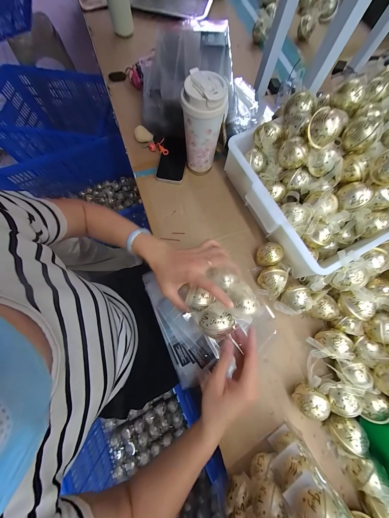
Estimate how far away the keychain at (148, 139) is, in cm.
49.5
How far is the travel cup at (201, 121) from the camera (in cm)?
41.2
